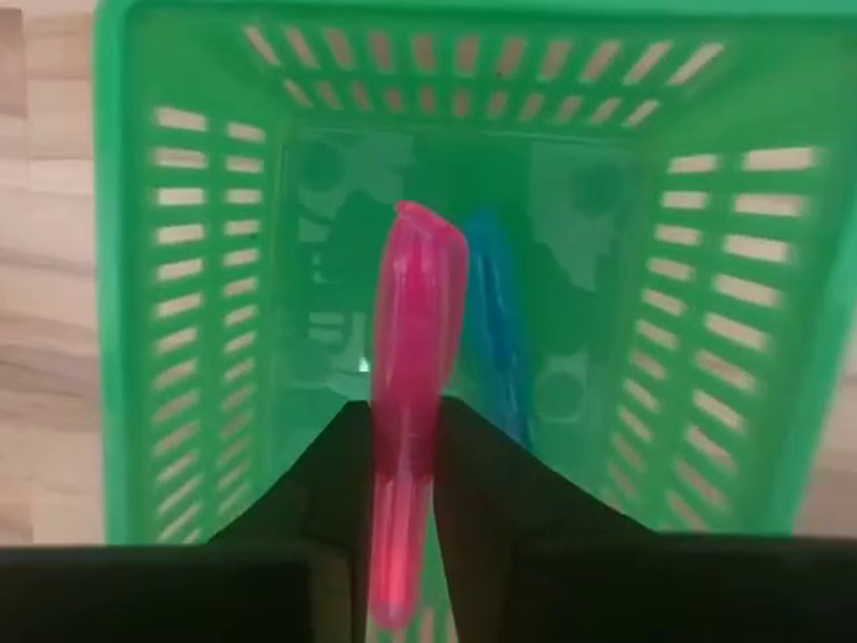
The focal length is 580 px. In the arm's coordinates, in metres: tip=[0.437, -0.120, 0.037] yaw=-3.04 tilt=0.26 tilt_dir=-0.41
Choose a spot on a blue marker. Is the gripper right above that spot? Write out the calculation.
Blue marker: at (497, 306)
Going straight down, the gripper lands at: (401, 424)
Gap right in the image ~ 0.018 m
Gap up in the image ~ 0.015 m
Image right, in the arm's axes = (cos(yaw), sin(yaw)) = (cos(-3.04), sin(-3.04)) = (-0.995, -0.101)
Image up, in the arm's axes = (-sin(yaw), cos(yaw)) = (0.101, -0.995)
Move = gap right * image right + gap up * image up = 0.018 * (-0.995, -0.101) + 0.015 * (0.101, -0.995) = (-0.016, -0.017) m
Goal = tip + move = (0.437, -0.120) + (-0.016, -0.017) = (0.421, -0.137) m
Length of the move = sqrt((-0.016)**2 + (-0.017)**2) = 0.023 m
Lined up (within 0.02 m)? 0.023 >= 0.02, so no
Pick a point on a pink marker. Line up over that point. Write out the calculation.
Pink marker: at (415, 358)
Going straight down, the gripper lands at: (401, 424)
Gap right in the image ~ 0.003 m
Gap up in the image ~ 0.015 m
Image right, in the arm's axes = (cos(yaw), sin(yaw)) = (cos(-3.04), sin(-3.04)) = (-0.995, -0.101)
Image up, in the arm's axes = (-sin(yaw), cos(yaw)) = (0.101, -0.995)
Move = gap right * image right + gap up * image up = 0.003 * (-0.995, -0.101) + 0.015 * (0.101, -0.995) = (-0.001, -0.015) m
Goal = tip + move = (0.437, -0.120) + (-0.001, -0.015) = (0.436, -0.135) m
Length of the move = sqrt((-0.001)**2 + (-0.015)**2) = 0.015 m
Lined up already (within 0.02 m)? 0.015 < 0.02, so yes
